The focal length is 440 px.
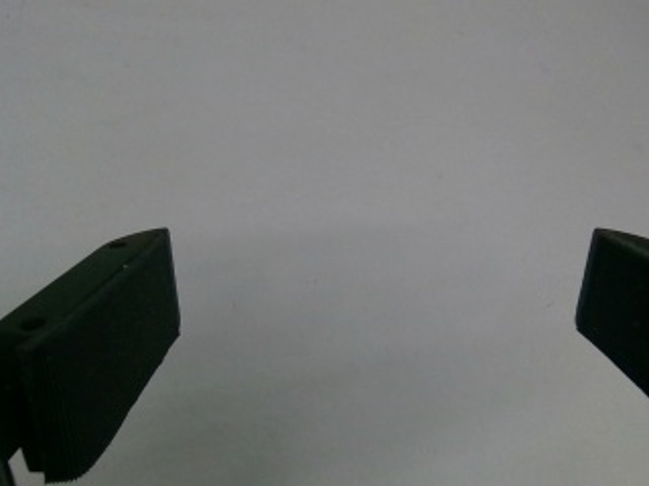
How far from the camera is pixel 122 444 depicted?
4.98 inches

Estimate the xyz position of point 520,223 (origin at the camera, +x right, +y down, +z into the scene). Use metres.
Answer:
(0.097, -0.010, 0.212)

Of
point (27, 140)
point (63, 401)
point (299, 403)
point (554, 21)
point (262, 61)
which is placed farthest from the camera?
point (554, 21)

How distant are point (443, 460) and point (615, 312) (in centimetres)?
8.7

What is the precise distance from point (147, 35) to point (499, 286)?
0.20m

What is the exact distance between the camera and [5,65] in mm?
185

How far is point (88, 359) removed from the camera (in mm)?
69

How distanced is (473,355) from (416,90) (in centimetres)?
15.2

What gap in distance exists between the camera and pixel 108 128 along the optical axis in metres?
0.18

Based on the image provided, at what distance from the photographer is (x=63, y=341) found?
64 millimetres

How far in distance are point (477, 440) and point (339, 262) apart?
82mm

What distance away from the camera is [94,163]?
171 millimetres

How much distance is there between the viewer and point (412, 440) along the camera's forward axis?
14.6 centimetres

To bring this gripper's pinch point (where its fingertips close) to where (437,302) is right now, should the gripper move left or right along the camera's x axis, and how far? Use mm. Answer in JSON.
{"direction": "right", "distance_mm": 30}

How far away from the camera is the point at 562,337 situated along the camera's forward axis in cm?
18.3

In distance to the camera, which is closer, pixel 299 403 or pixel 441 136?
pixel 299 403

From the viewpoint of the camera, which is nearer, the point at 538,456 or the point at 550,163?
the point at 538,456

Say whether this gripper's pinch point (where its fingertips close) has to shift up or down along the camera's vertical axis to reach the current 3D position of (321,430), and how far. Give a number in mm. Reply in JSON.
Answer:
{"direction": "down", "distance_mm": 58}

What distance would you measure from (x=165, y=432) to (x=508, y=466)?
0.11 m

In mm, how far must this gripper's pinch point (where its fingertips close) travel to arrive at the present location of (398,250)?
76

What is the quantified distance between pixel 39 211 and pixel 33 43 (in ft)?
0.29

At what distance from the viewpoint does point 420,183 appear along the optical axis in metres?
0.21

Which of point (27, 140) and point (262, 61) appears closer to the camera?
point (27, 140)

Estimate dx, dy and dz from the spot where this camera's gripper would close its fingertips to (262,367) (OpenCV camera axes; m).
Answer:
(-0.036, 0.039, 0.036)

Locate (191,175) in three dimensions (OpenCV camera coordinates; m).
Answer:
(-0.053, -0.027, 0.179)

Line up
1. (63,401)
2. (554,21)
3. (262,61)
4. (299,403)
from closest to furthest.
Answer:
(63,401), (299,403), (262,61), (554,21)

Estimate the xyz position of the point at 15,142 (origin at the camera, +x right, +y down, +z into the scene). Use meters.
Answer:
(-0.113, -0.037, 0.168)
